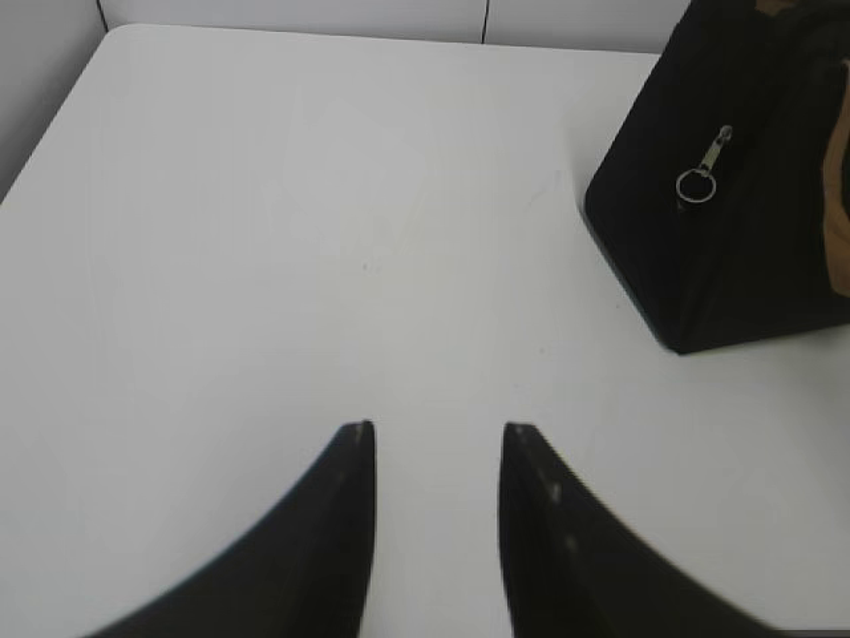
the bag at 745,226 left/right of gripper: right
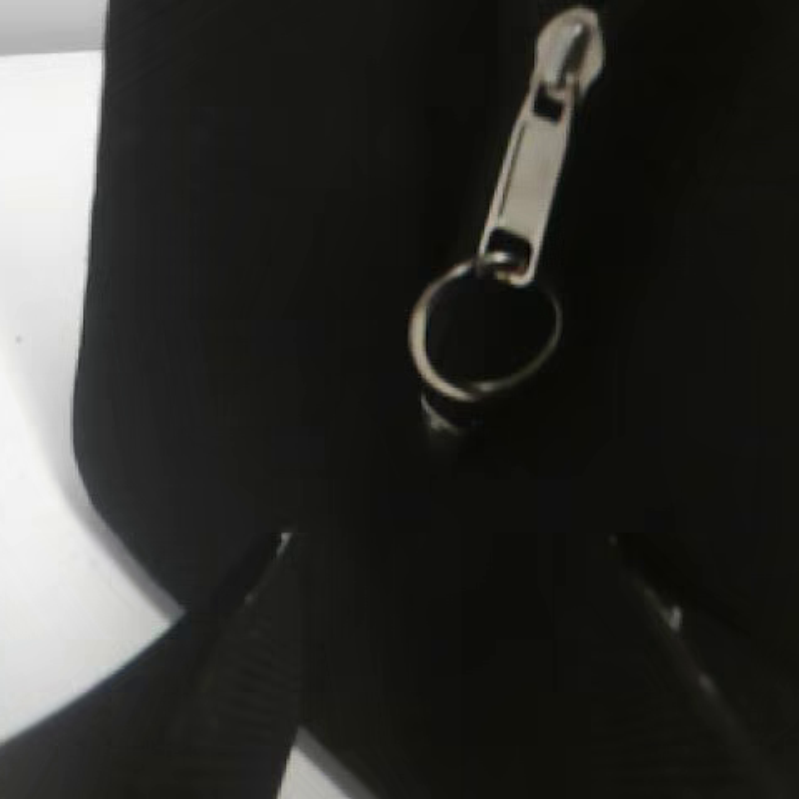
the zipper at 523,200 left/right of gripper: right
